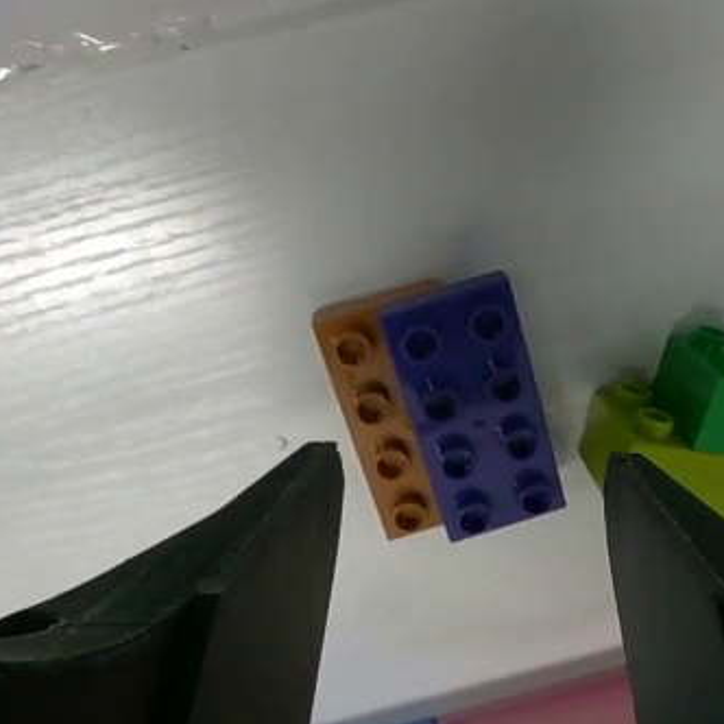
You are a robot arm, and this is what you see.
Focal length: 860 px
Input: If the picture were gradually cropped from its right side, which of the purple brick at (x=456, y=345) or the orange brick at (x=345, y=326) would survive longer?
Output: the orange brick
Input: If an outpainting tool extended the scene outward past the orange brick at (x=345, y=326), away from the purple brick at (x=456, y=345), which border would grow, right or left?
Output: left
